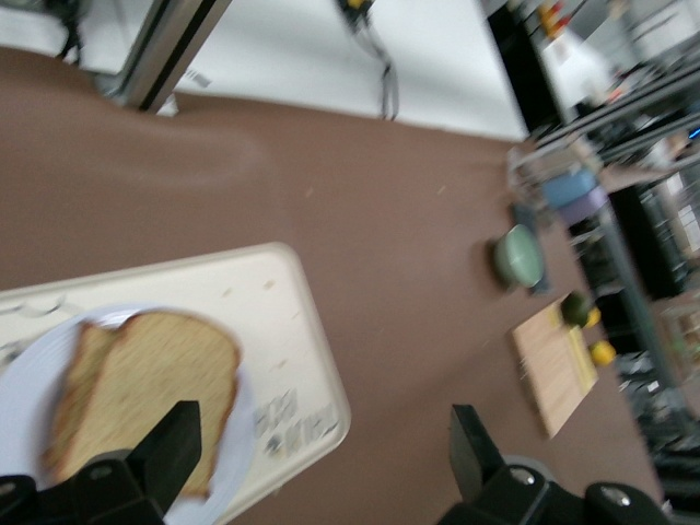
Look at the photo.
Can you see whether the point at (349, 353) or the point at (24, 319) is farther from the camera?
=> Looks like the point at (349, 353).
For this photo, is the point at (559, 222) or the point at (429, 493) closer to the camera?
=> The nearer one is the point at (429, 493).
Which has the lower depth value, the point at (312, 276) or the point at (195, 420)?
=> The point at (195, 420) is closer.
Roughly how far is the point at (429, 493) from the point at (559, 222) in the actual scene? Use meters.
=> Roughly 0.963 metres in a straight line.
